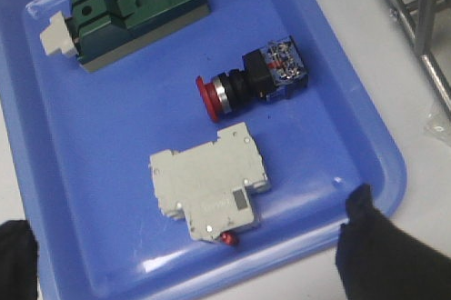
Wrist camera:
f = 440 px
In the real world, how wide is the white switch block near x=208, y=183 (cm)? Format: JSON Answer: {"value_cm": 7.6}
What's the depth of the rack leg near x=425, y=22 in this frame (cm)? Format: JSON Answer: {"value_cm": 28.4}
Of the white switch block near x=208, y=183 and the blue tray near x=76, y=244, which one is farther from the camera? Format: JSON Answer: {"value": "blue tray"}
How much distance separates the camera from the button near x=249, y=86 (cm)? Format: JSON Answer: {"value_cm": 32.8}
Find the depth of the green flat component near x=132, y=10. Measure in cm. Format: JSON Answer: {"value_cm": 36.6}
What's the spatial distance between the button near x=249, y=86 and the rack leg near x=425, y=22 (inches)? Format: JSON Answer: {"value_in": 4.7}
